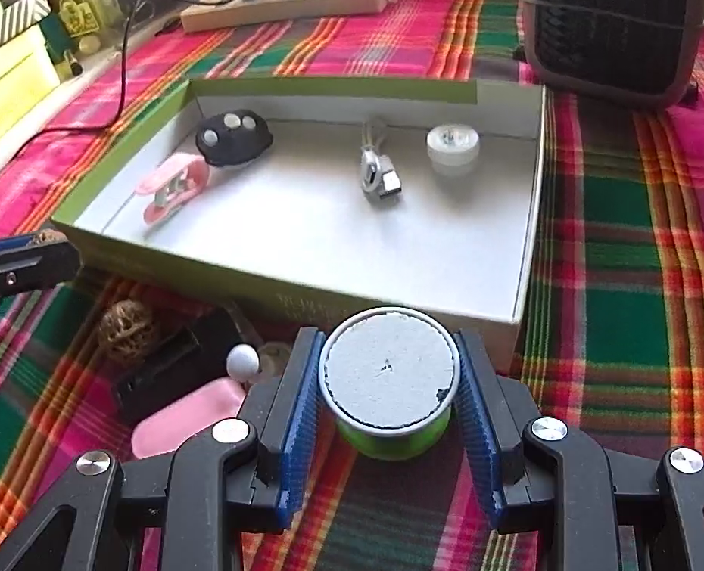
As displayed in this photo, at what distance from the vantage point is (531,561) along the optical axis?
123mm

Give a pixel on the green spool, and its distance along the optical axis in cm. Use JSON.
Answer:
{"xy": [391, 387], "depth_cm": 10.5}

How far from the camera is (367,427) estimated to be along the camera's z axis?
4.04 inches

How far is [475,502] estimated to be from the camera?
140mm

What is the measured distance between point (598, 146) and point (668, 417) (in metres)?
0.162

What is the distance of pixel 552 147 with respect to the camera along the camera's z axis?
238 millimetres

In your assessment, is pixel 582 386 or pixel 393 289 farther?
pixel 393 289

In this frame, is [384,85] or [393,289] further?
[384,85]

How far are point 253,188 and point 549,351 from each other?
0.582 ft

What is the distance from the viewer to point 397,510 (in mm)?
144

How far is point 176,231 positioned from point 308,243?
0.081 meters

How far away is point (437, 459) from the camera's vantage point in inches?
5.99

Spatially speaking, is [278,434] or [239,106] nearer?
[278,434]

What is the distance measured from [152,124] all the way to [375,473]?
0.250 metres

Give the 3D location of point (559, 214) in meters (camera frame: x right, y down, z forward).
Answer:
(0.100, -0.033, 0.207)

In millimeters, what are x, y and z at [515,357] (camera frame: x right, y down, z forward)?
(61, 28, 169)

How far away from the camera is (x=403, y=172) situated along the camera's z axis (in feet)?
0.791

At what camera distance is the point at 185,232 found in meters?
0.245
